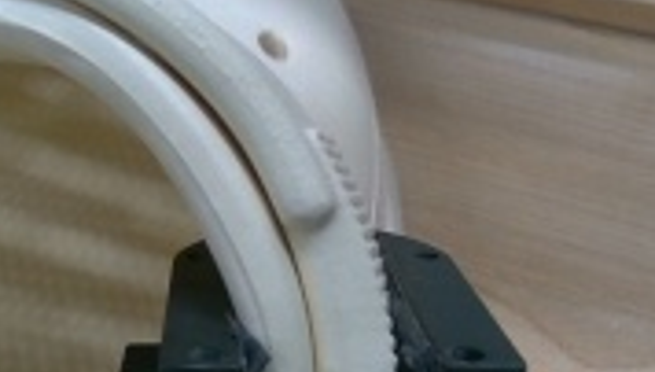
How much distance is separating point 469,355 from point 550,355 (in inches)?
3.96

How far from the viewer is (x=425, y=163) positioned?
0.20m

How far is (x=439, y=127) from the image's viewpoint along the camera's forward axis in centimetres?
21.2

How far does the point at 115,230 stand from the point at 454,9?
4.75 inches

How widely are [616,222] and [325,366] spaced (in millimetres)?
133

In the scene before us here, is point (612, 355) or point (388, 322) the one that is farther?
point (612, 355)

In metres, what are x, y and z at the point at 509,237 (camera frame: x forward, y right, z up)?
(0.190, 0.041, -0.012)

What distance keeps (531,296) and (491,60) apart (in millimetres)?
75

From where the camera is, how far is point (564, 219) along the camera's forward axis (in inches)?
7.66

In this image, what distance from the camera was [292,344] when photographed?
8.0 centimetres

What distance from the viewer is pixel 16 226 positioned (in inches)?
7.03

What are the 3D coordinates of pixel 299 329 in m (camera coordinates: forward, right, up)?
(0.080, -0.003, -0.015)

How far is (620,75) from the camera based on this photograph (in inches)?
8.91

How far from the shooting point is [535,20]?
0.786 feet

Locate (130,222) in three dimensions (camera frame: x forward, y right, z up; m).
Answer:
(0.182, -0.046, -0.009)

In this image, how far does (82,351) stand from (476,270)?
8.9 cm

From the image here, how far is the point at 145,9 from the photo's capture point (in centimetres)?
8.2

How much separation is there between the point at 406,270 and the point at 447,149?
0.12 metres

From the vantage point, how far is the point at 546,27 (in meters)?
0.24

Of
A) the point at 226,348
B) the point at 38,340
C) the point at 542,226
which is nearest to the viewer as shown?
the point at 226,348

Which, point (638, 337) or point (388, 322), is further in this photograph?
point (638, 337)

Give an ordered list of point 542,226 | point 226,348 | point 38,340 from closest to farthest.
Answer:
point 226,348 < point 38,340 < point 542,226

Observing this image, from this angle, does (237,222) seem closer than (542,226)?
Yes
